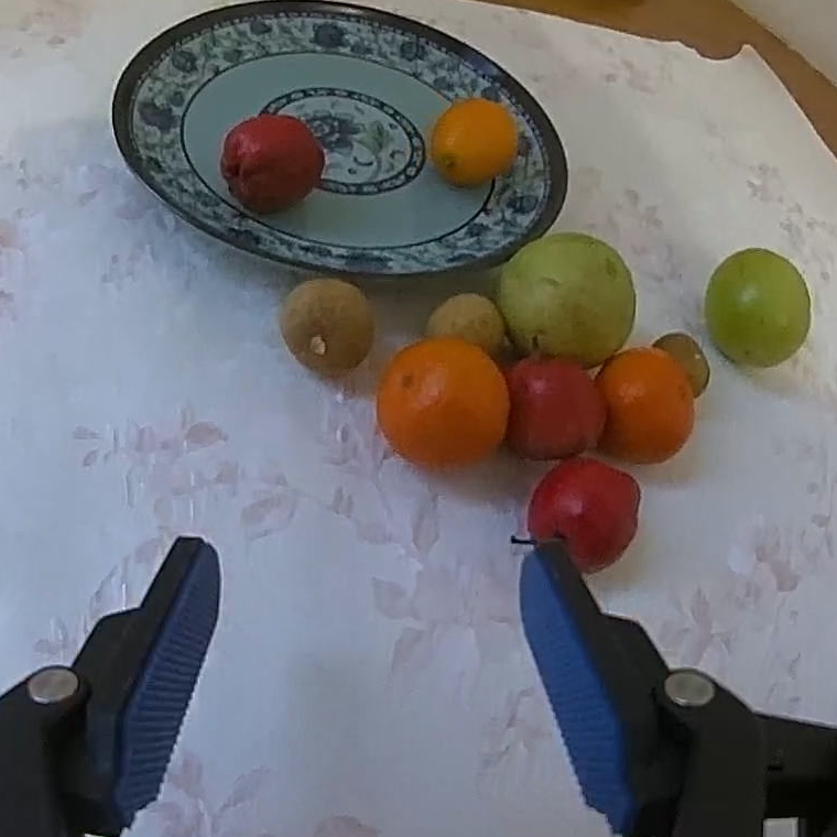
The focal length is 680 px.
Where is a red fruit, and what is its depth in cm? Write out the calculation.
Position in the image: (273, 161)
Edge pixels: (227, 189), (312, 133)
Apparent span = √((312 - 227)² + (189 - 133)²) = 102 px
Actual span ≈ 3.3 cm
Distance = focal length · actual span / apparent span = 680 · 3.3 / 102 = 22.0 cm
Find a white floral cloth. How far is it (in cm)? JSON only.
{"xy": [9, 401], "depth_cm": 17.3}
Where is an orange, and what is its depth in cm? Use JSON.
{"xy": [474, 139], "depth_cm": 23.0}
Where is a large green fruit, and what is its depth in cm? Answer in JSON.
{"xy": [567, 299], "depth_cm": 18.6}
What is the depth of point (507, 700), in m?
0.158
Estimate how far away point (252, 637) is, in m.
0.155
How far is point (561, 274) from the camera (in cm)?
18.8
